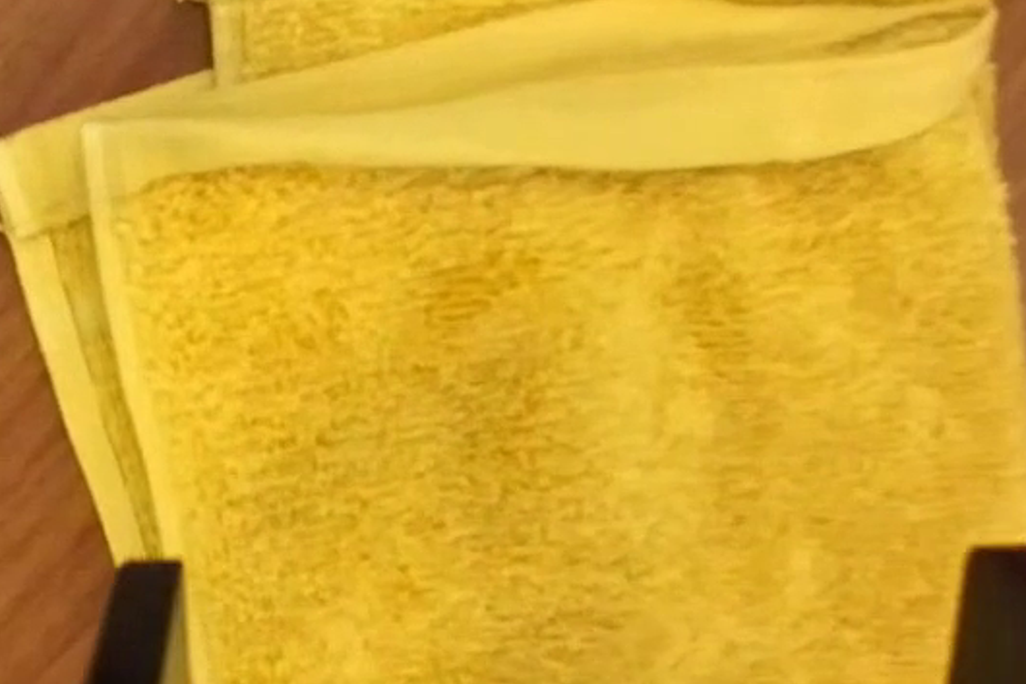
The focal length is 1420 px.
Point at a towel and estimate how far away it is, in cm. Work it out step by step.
Position in the image: (603, 367)
Opposite edges: (80, 461), (1006, 186)
Size in pixels = sqrt((1006 - 80)^2 + (461 - 186)^2) = 966 px
True size ≈ 18.4 cm
Distance = focal length * true size / size in pixels = 1420 * 18.4 / 966 = 27.0 cm
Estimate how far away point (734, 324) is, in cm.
27.2
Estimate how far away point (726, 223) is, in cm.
26.5
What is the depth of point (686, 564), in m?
0.29
